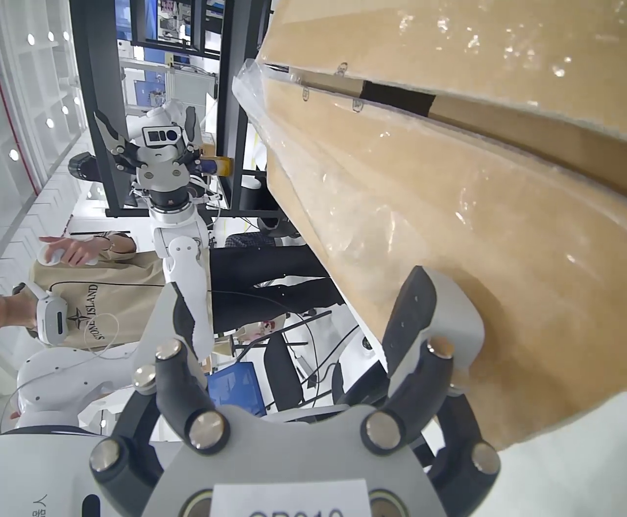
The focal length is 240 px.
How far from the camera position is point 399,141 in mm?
119

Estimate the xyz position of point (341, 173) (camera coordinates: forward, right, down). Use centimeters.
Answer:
(16.0, 2.4, -5.6)

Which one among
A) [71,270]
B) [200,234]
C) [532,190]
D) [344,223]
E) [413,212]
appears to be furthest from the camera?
[71,270]

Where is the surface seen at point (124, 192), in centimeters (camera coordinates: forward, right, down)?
(66.3, -52.1, -18.6)

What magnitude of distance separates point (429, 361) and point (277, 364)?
1.377m

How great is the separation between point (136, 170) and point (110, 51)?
0.524 metres

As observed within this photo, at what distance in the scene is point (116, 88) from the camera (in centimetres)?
62.4

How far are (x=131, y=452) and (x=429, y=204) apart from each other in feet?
0.467

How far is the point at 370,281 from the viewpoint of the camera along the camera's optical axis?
15.7 cm

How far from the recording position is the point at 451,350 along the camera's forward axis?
68mm

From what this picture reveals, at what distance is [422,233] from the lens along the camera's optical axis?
0.118m

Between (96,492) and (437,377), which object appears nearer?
(437,377)

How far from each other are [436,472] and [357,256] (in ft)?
0.381

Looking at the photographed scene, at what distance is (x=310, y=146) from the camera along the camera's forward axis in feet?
0.602

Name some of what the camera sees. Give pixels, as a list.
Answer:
- film-covered cardboard [465, 221]

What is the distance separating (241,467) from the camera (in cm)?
5.3

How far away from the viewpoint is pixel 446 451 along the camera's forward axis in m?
0.067

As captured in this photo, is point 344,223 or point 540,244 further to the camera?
point 344,223
